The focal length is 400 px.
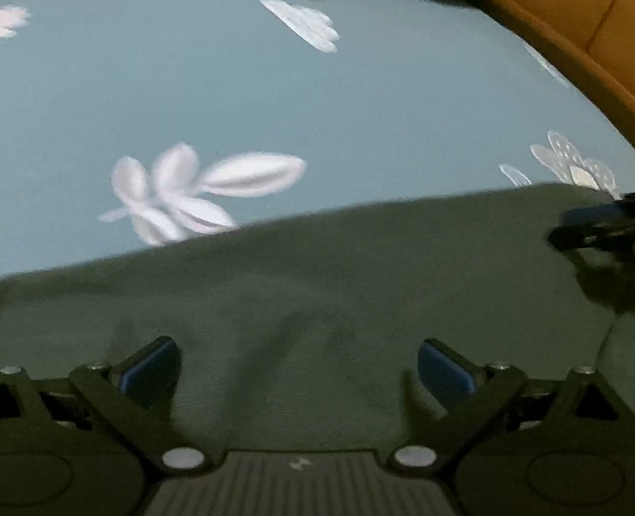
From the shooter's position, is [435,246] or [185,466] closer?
[185,466]

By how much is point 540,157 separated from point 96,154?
1.305 feet

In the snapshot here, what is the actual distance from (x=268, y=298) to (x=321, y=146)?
12.5 centimetres

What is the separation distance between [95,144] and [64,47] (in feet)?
0.514

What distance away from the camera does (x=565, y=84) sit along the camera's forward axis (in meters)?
0.547

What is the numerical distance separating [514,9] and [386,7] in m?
0.342

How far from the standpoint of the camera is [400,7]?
0.502m

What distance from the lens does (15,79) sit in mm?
229

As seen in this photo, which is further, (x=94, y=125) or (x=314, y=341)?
(x=94, y=125)

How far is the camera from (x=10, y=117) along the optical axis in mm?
207

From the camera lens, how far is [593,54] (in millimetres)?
516

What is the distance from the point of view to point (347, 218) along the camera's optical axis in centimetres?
22.0

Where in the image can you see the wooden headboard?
(622,8)

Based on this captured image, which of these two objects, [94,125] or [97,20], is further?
[97,20]

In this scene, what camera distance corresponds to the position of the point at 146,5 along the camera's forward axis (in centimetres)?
33.8

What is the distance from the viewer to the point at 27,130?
0.205 metres

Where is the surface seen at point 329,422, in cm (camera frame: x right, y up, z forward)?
(0.6, -7.0, 15.8)

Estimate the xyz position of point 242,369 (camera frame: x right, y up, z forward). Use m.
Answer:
(-0.032, -0.047, 0.161)

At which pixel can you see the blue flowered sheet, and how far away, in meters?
(144, 93), 0.250 meters
